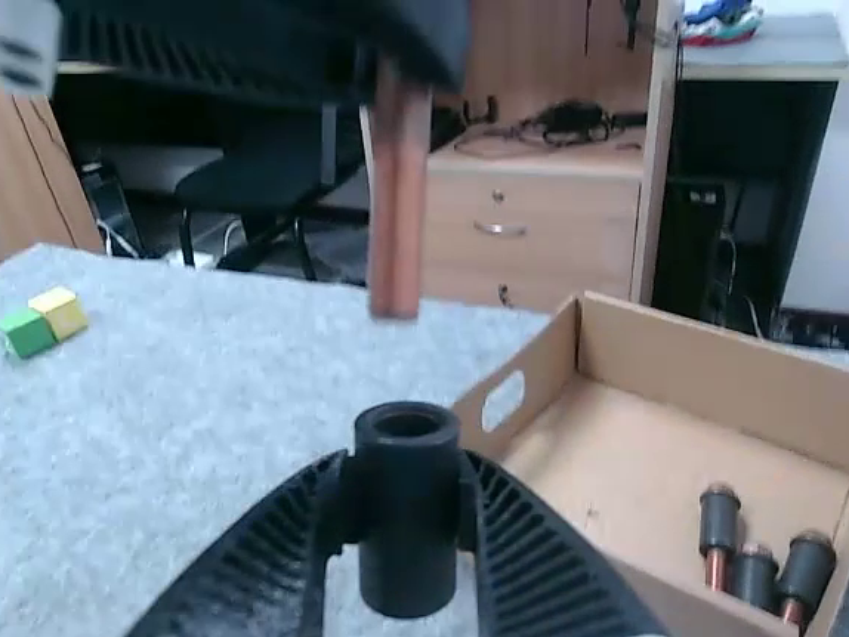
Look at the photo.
Quick check: width of the black sleeve seen at (408, 481) in mm?
22 mm
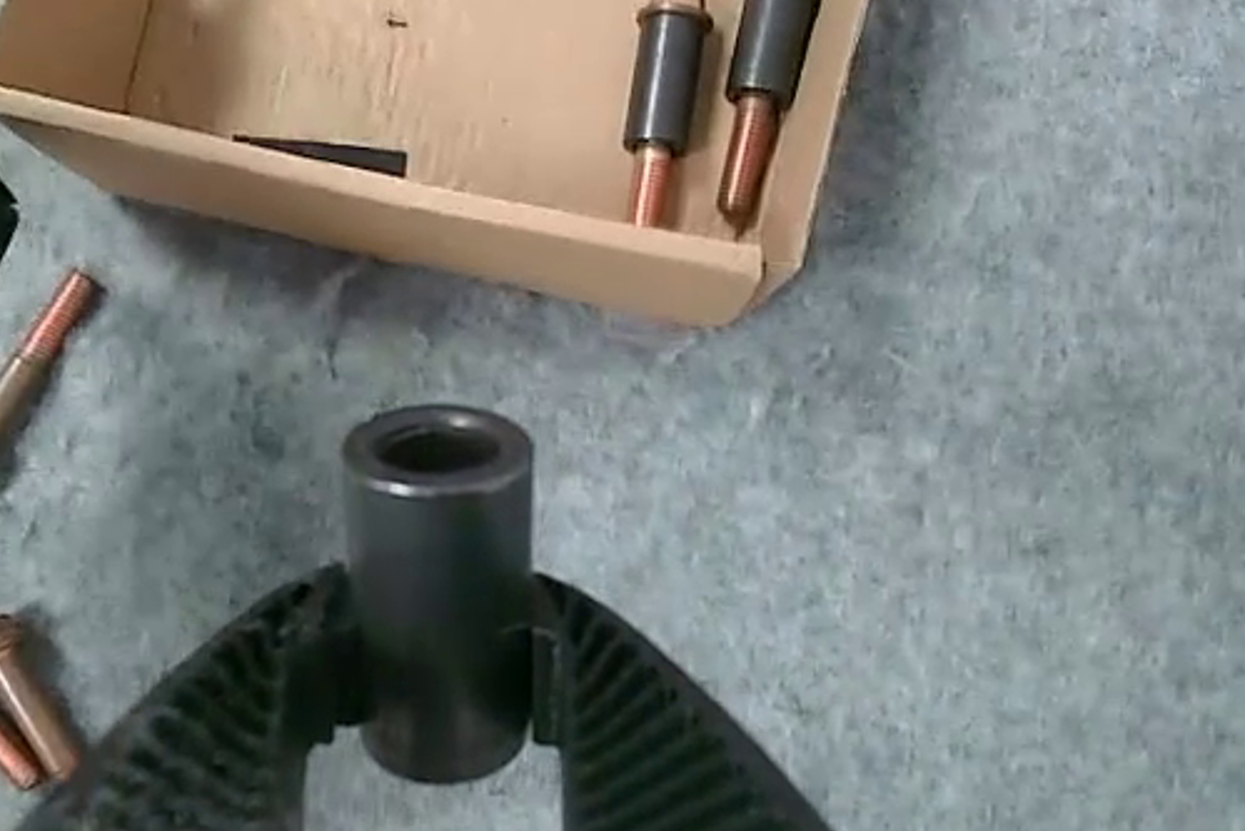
Quick check: width of the upright black sleeve seen at (437, 522) in mm?
20 mm
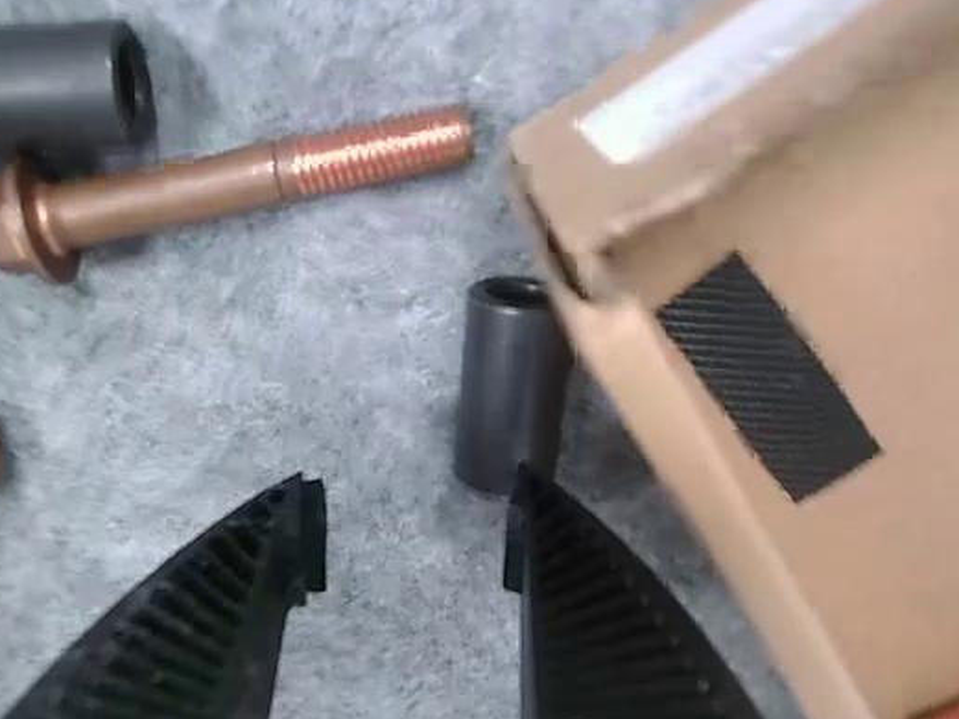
Quick check: width of the dark sleeve seen at (511, 410) in mm?
17 mm
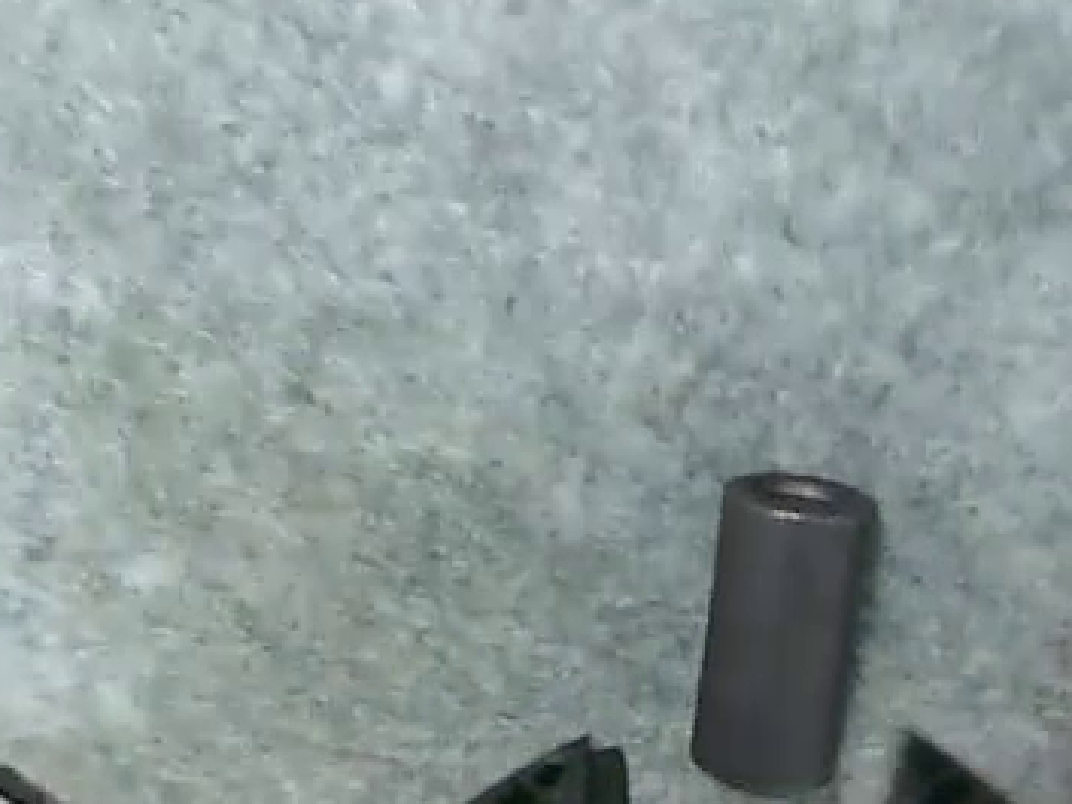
Quick check: width of the sleeve seen at (781, 632) in mm?
18 mm
